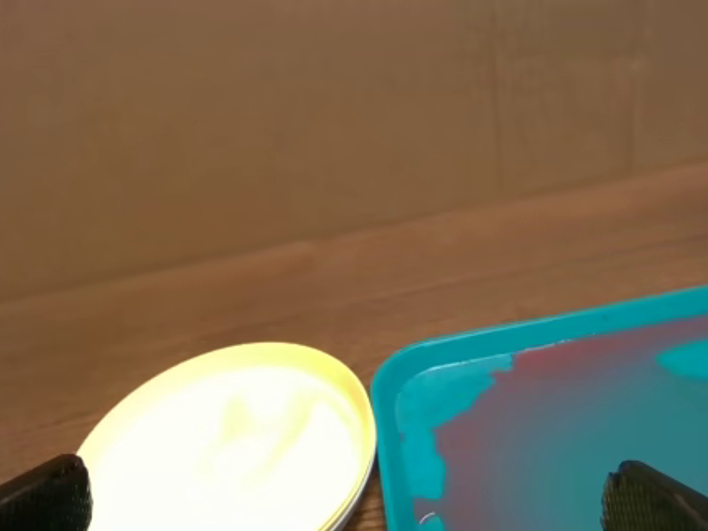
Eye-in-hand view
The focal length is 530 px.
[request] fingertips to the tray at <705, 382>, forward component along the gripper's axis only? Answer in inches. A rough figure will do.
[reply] 7
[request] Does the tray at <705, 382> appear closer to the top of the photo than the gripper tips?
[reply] yes
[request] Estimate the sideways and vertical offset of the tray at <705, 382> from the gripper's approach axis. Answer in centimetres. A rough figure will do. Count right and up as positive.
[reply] [21, -11]
